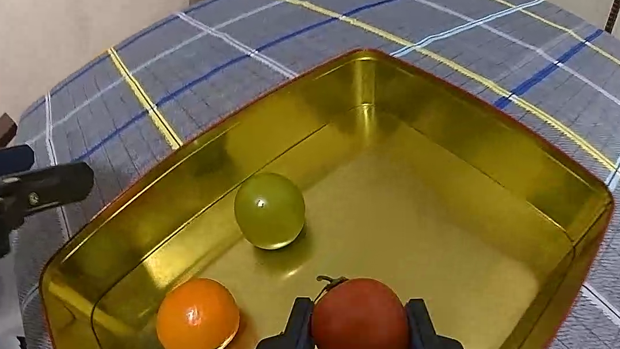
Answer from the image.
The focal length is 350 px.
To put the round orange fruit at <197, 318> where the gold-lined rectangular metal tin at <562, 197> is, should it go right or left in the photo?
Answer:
right
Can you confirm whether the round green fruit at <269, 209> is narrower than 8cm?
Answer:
yep
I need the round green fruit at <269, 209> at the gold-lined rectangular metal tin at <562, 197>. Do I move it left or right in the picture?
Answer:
right
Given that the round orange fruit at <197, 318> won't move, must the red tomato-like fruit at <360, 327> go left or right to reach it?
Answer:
left
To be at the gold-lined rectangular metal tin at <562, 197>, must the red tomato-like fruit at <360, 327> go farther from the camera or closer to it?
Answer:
farther
